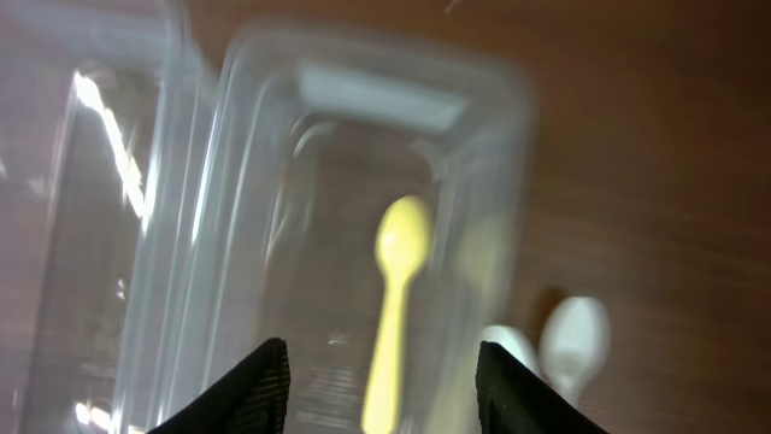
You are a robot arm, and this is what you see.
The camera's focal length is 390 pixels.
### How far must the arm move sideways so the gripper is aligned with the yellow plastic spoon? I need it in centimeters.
right: 1.2 cm

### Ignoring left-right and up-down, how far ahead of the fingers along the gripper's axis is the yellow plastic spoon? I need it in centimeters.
14.7 cm

